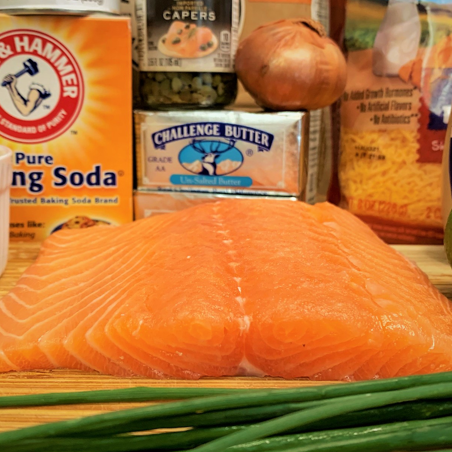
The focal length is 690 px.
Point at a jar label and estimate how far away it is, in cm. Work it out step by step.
Position in the image: (187, 24)
Edge pixels: (136, 19), (238, 28)
Apparent size = √((238 − 136)² + (28 − 19)²) = 102 px
True size ≈ 4.7 cm
Depth = focal length × true size / apparent size = 690 × 4.7 / 102 = 31.8 cm
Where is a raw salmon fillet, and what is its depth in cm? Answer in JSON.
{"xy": [227, 300], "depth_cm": 23.5}
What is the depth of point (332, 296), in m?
0.232
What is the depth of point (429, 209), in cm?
34.7
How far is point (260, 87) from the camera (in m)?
0.323
